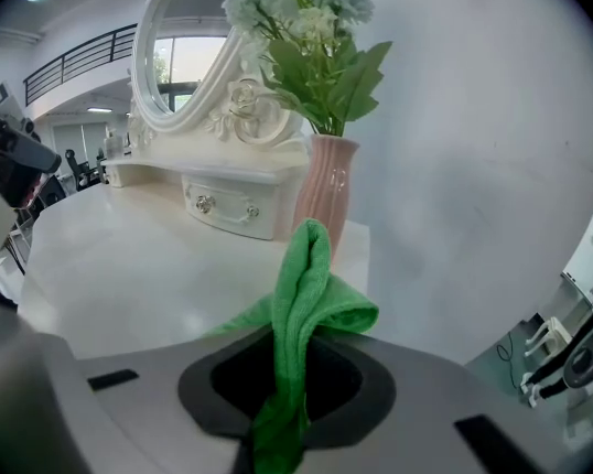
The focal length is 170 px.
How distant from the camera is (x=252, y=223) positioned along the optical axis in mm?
201

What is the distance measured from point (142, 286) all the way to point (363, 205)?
41.8cm

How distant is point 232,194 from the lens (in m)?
0.19

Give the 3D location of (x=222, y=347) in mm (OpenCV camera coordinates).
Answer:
(-34, 51, 64)

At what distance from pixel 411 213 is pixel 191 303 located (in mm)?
407

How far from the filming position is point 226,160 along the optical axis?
30.1cm

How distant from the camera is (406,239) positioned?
33.3 centimetres

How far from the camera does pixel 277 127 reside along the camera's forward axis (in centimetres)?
23.8

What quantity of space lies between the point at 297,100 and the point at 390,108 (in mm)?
322

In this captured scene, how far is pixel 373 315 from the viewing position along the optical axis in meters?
0.10

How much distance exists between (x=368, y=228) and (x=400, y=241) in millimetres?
111

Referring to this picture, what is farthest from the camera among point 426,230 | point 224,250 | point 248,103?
point 426,230

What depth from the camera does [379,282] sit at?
38.2 centimetres

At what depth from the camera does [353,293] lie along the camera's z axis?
9.9cm

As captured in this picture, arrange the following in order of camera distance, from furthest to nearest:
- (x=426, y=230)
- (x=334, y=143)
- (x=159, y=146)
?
1. (x=159, y=146)
2. (x=426, y=230)
3. (x=334, y=143)

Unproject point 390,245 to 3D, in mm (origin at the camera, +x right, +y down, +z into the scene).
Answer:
(217, 18, 355)

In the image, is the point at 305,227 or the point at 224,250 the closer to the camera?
the point at 305,227

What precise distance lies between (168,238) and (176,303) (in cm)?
11.7

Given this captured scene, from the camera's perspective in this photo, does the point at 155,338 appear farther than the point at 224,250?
No

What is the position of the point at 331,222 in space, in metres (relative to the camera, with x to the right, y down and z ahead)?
(0.032, -0.014, 0.153)

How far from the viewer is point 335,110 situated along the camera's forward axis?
11.0 centimetres

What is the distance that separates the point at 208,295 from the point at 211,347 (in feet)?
0.26

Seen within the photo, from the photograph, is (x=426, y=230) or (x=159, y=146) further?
(x=159, y=146)
